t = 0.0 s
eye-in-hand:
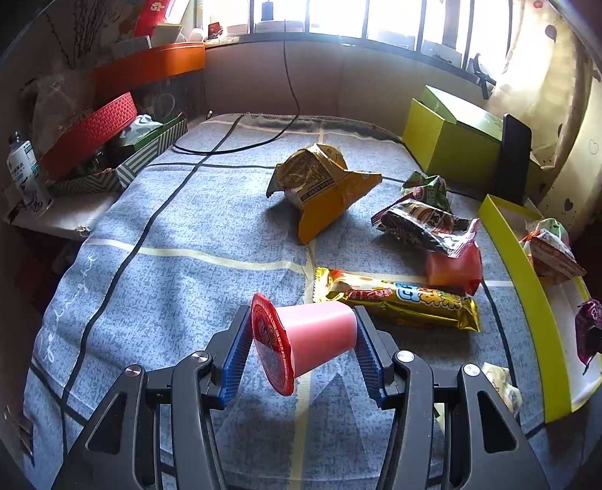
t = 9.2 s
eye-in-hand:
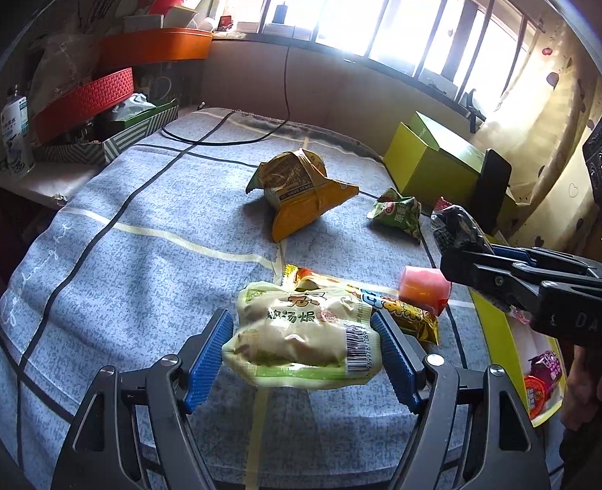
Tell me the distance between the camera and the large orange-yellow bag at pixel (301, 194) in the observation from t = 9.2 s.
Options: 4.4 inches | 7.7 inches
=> 7.7 inches
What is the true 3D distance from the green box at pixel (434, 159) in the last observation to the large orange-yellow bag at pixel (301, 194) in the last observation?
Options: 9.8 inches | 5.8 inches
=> 9.8 inches
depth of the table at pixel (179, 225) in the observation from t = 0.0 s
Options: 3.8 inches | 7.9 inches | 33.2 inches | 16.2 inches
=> 7.9 inches
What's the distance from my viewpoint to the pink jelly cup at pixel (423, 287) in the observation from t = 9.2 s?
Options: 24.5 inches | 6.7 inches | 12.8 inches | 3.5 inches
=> 6.7 inches
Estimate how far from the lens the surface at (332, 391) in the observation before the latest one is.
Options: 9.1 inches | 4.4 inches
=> 4.4 inches
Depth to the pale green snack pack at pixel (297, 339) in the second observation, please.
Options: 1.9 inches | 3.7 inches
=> 3.7 inches
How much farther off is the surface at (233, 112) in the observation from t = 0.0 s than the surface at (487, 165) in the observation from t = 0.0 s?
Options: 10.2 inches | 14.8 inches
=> 10.2 inches
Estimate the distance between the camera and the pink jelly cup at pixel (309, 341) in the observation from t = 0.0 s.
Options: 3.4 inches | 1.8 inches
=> 3.4 inches
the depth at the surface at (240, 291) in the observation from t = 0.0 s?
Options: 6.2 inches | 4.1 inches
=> 6.2 inches
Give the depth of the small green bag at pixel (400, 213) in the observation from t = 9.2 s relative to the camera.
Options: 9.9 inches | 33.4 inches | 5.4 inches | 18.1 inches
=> 9.9 inches
